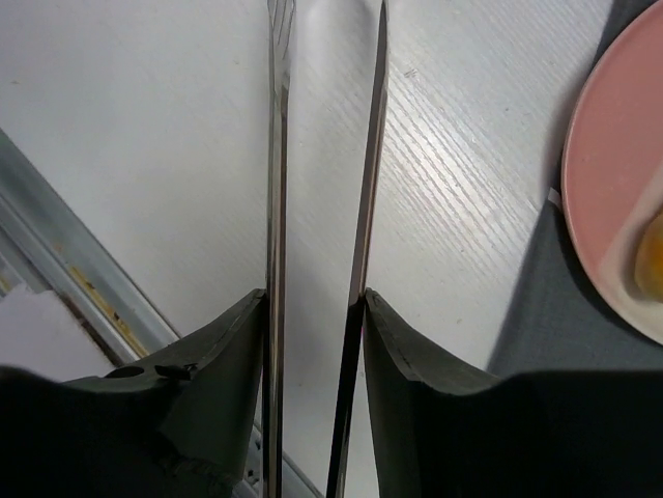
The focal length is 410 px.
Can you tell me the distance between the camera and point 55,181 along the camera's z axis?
24.2 cm

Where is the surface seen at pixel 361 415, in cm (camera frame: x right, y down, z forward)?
(1.8, 9.7, 24.6)

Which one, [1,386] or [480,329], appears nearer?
[1,386]

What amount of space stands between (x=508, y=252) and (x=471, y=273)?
2.4cm

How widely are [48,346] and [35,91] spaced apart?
153 millimetres

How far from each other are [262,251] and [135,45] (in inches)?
5.51

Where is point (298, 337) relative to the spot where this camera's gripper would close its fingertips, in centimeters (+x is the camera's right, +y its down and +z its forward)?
(-1.3, 3.3, 9.5)

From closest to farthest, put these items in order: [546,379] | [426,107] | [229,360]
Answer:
1. [546,379]
2. [229,360]
3. [426,107]

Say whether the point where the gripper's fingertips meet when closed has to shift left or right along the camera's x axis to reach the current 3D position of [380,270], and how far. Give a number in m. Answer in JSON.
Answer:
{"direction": "right", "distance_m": 0.035}

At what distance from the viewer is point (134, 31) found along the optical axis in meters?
0.232

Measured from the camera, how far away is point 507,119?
0.741ft

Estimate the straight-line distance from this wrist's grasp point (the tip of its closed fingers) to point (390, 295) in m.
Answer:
0.098

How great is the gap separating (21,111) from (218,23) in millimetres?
129

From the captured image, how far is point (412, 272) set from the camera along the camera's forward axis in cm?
23.7

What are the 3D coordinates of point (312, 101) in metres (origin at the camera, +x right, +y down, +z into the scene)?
(-0.011, -0.088, 0.230)

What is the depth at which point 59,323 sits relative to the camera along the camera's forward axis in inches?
9.78

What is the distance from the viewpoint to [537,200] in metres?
0.229

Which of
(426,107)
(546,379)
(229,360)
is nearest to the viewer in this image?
(546,379)

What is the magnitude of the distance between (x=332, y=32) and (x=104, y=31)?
132 mm

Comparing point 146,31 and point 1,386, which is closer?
point 1,386

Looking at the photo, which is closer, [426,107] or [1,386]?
[1,386]

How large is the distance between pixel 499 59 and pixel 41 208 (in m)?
0.281

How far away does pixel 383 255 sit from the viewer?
23.7 centimetres

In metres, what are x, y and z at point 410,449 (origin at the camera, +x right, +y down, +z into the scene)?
(0.012, 0.030, 0.062)

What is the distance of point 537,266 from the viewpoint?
0.748 feet

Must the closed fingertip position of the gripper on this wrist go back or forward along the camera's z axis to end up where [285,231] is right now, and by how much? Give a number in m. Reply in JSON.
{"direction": "forward", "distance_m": 0.088}

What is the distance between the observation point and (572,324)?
230 millimetres
